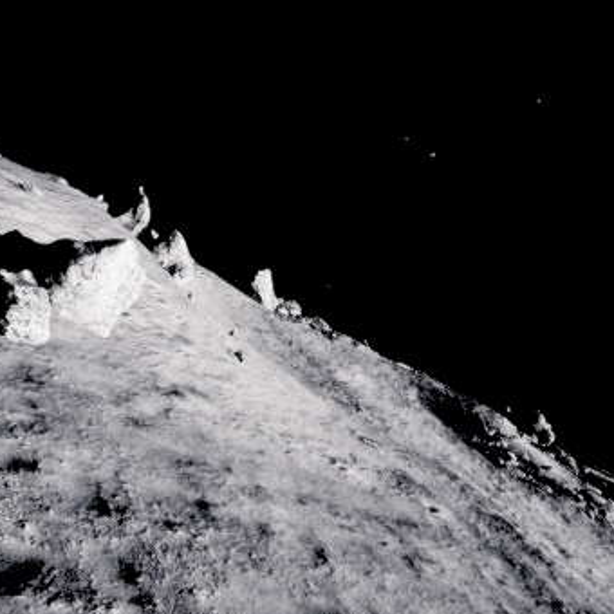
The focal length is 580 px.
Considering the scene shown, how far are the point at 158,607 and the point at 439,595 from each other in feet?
24.2

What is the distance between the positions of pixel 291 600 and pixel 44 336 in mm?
7603

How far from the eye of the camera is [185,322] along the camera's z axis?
2177 cm

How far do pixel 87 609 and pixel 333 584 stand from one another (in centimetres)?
468

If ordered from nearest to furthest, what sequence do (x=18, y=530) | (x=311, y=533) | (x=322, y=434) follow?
(x=18, y=530) → (x=311, y=533) → (x=322, y=434)

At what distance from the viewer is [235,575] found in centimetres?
741

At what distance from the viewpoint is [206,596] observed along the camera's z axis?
6.48 m

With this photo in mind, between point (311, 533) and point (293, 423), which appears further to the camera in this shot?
point (293, 423)

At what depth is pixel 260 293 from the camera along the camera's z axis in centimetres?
5356

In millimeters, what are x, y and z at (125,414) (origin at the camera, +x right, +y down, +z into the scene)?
(-3517, 1976, 11416)

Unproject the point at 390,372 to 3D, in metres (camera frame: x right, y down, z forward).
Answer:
(7.42, 5.54, 54.81)

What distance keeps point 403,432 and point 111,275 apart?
27.2 metres

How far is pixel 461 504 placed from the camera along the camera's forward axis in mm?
23877

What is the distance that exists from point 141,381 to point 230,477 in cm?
382

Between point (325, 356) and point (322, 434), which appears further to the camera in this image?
point (325, 356)

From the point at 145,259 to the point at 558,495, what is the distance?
33986 millimetres

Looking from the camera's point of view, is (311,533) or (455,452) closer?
(311,533)

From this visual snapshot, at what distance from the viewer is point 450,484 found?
90.6 ft

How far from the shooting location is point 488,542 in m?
19.6

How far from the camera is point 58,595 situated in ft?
16.5

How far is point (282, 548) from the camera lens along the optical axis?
933 centimetres

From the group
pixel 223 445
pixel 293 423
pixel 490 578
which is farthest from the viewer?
pixel 293 423

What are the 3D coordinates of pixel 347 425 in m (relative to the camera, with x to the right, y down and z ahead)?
(1.57, 4.64, 25.11)
